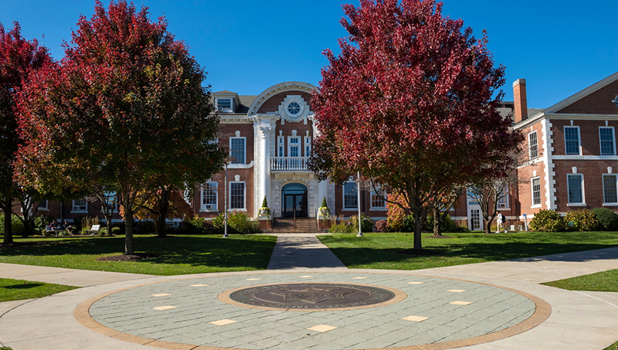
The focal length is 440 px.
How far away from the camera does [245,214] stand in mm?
33469

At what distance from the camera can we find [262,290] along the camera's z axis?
8.70 meters

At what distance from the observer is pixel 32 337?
5.36 metres

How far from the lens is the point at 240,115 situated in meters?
36.8

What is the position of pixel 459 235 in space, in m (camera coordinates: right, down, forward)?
(9.58, 3.84, 28.03)

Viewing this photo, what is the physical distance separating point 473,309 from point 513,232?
25782mm

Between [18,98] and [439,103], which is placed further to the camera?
[18,98]

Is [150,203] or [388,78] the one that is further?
[150,203]

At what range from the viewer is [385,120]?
14711mm

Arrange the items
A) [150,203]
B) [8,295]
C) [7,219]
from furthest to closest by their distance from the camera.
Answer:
[150,203] → [7,219] → [8,295]

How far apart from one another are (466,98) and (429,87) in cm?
131

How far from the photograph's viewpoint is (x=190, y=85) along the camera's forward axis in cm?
1634

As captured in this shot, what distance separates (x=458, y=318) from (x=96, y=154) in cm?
1315

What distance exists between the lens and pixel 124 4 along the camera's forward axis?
16.4m

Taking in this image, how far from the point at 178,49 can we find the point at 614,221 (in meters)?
30.1

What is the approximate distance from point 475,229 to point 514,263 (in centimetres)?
2604

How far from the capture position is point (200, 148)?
1755 cm

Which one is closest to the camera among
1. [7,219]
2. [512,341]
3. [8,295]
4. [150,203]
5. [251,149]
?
[512,341]

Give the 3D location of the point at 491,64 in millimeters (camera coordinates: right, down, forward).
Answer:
(6480, -3918, 15602)

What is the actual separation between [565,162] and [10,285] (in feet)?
115

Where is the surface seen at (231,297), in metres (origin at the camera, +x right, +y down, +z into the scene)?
(-1.43, 2.25, 8.09)

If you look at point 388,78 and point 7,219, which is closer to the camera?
point 388,78

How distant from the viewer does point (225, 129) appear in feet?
122
